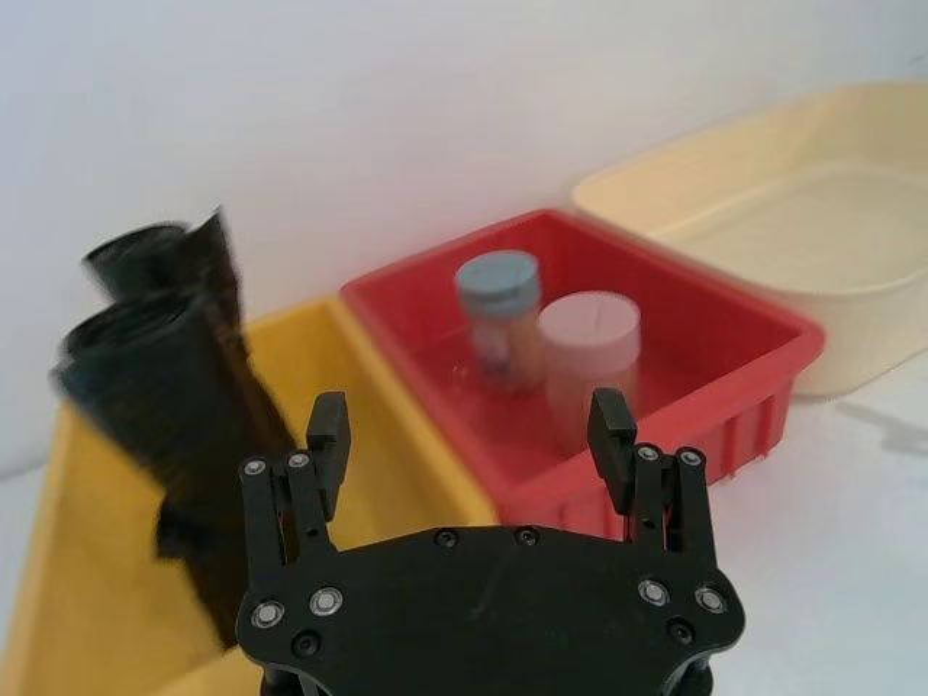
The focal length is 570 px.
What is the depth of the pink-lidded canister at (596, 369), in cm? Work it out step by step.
True size ≈ 5.0 cm
Endpoints: (547, 376), (636, 365)
Size in pixels = √((636 − 547)² + (376 − 365)²) = 90 px
Distance from the camera = focal length × true size ÷ size in pixels = 570 × 5.0 ÷ 90 = 31.7 cm
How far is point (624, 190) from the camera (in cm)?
50.2
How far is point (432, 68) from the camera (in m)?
0.42
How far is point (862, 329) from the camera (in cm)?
32.0
